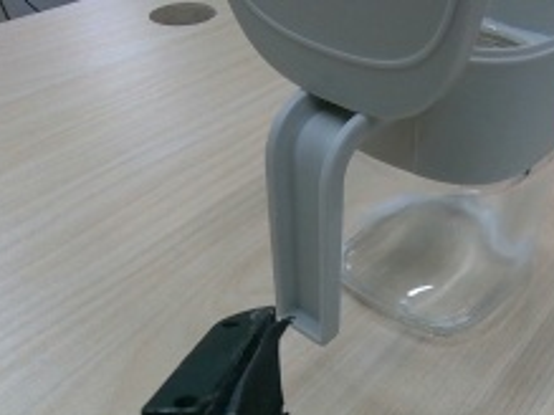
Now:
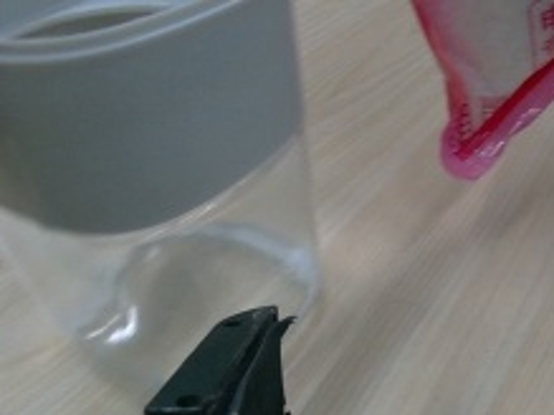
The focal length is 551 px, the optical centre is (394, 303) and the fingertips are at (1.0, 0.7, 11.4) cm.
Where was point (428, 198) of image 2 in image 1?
out of view
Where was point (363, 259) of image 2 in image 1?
out of view
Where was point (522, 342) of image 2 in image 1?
out of view
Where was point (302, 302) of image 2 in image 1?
[510, 271]
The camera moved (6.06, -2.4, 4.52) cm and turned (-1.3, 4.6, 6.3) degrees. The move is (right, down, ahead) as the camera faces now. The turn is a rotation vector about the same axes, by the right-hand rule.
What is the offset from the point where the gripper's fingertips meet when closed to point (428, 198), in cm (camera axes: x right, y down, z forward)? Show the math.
In image 1: out of view, so can't triangulate
Estimated depth ≈ 23.0 cm
Right of the camera = (x − centre x) × depth / focal length = (428 − 394) × 23.0 / 551 = 1.4 cm
Down from the camera = (y − centre y) × depth / focal length = (198 − 303) × 23.0 / 551 = -4.4 cm
Offset = (right, down, depth) − fingertips = (1.4, -4.4, 23.0) − (1.0, 0.7, 11.4) = (0.4, -5.1, 11.6) cm
Would the fingertips close on that exact spot? no
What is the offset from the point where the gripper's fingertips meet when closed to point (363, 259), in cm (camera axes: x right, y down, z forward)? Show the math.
In image 1: out of view, so can't triangulate
Estimated depth ≈ 20.4 cm
Right of the camera = (x − centre x) × depth / focal length = (363 − 394) × 20.4 / 551 = -1.1 cm
Down from the camera = (y − centre y) × depth / focal length = (259 − 303) × 20.4 / 551 = -1.6 cm
Offset = (right, down, depth) − fingertips = (-1.1, -1.6, 20.4) − (1.0, 0.7, 11.4) = (-2.1, -2.3, 9.0) cm
Would the fingertips close on that exact spot? no
